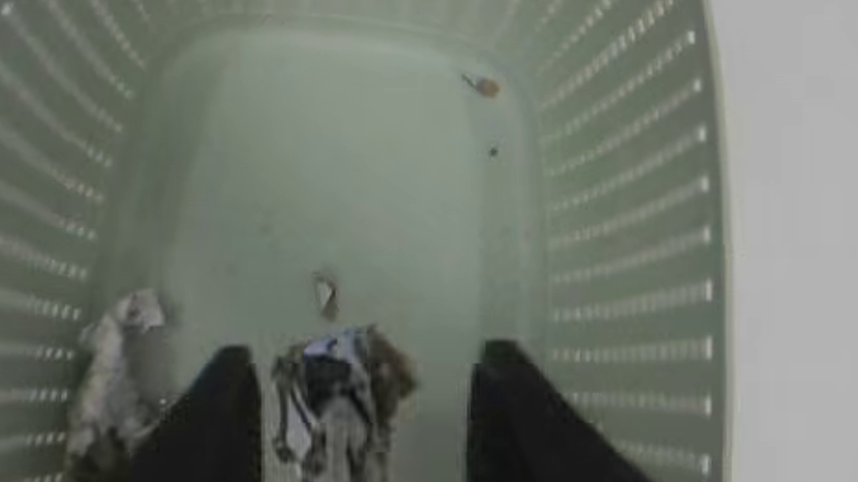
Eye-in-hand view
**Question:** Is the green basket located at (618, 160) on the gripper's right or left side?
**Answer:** For alignment with the green basket located at (618, 160), the direction of travel is right.

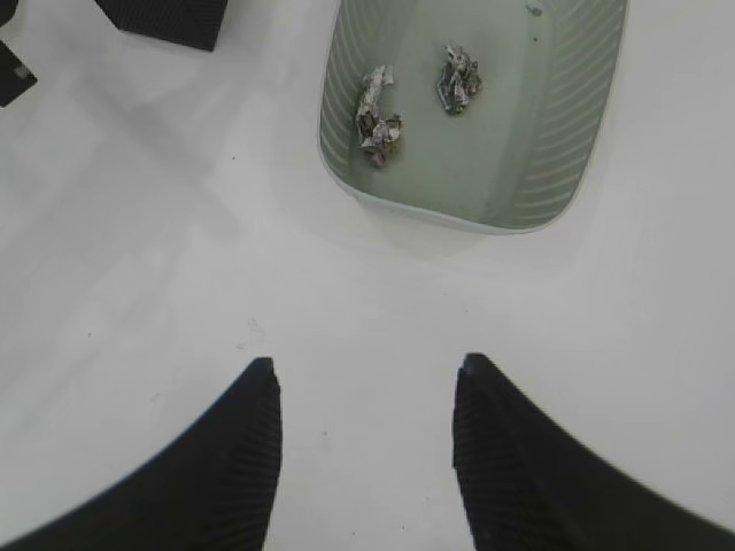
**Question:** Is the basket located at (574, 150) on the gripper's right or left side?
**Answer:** For alignment with the basket located at (574, 150), the direction of travel is right.

